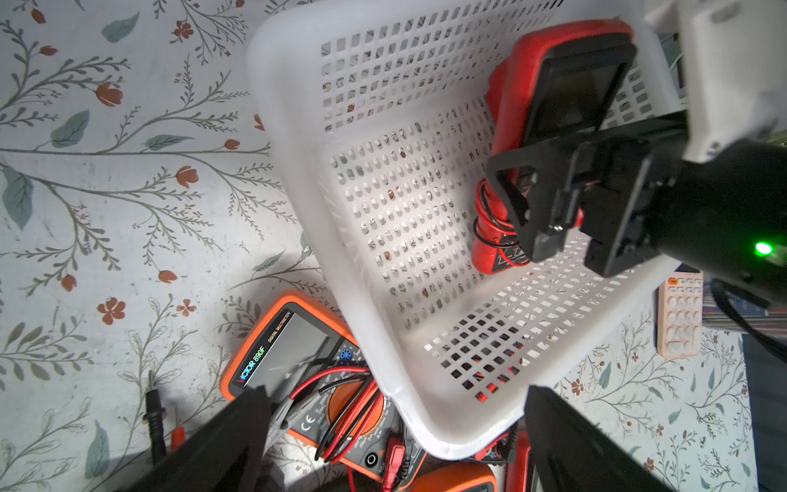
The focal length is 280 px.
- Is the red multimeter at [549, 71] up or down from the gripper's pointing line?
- Up
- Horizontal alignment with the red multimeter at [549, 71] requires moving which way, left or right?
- Right
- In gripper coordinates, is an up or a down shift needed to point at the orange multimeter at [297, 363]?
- Down
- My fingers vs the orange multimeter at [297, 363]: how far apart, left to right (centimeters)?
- Left by 6.9 centimeters
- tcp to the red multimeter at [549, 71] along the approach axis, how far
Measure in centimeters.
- ~11.6 centimeters
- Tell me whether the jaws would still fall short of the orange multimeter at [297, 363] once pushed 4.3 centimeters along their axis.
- Yes
